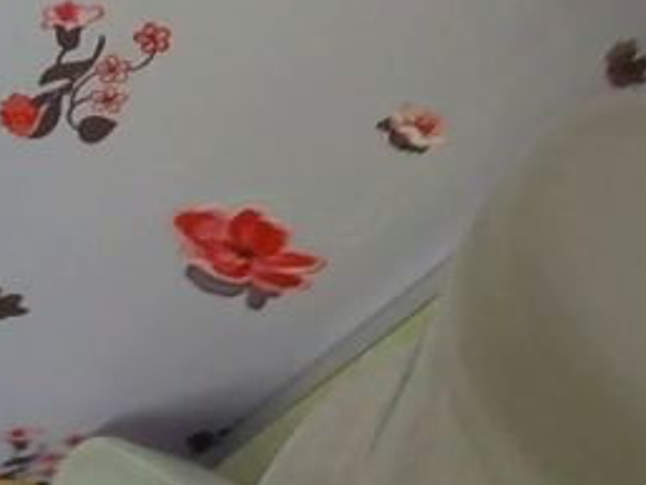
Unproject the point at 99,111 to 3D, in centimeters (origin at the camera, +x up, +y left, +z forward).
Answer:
(8.1, 13.5, 60.6)

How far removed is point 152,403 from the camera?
0.822m

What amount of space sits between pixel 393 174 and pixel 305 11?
14.6 centimetres

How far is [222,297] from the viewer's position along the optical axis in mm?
739

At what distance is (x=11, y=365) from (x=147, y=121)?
0.853ft

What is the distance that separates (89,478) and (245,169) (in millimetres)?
289

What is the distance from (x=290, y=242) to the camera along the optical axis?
0.703 m

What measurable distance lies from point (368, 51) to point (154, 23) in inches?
4.98

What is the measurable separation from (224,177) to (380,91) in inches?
4.71

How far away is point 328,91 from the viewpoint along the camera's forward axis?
609 mm

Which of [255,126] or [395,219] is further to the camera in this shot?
[395,219]

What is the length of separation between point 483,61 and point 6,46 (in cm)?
28.2

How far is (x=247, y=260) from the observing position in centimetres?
71.2

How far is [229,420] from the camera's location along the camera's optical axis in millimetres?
850

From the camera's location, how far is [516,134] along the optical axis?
65.1 centimetres

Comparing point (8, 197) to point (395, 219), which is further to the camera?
point (395, 219)

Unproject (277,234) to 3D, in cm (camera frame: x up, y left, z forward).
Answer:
(0.7, 3.0, 69.7)

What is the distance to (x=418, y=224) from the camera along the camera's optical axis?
702 millimetres

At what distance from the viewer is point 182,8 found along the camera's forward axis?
1.829ft

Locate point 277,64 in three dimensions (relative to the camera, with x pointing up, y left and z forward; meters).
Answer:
(0.108, 0.027, 0.589)
